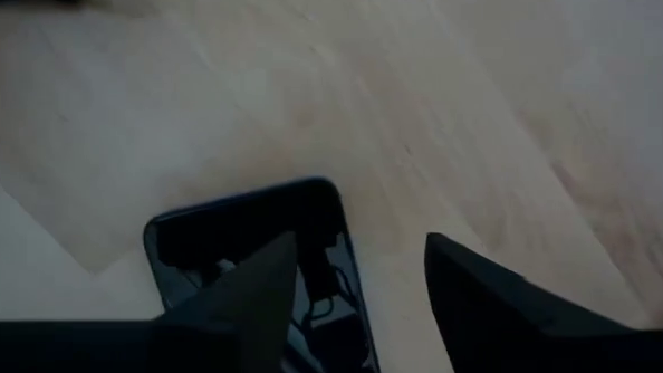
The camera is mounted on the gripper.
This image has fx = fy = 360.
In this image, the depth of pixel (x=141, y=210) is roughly 136 millimeters.
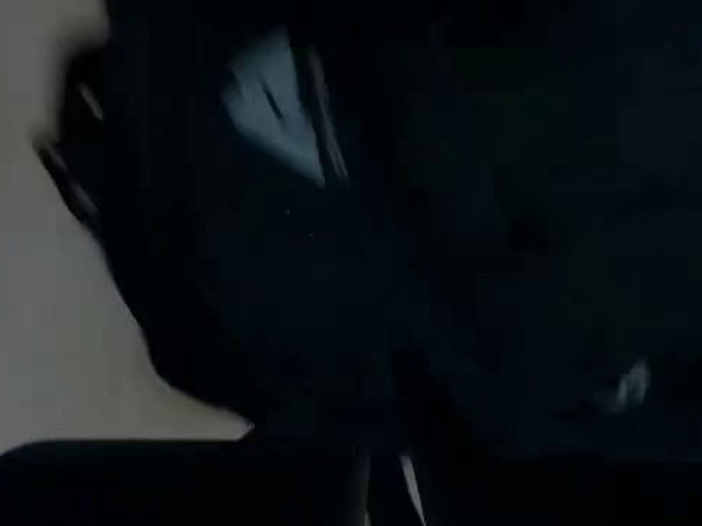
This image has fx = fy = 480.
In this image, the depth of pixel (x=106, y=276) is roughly 216 millimeters.
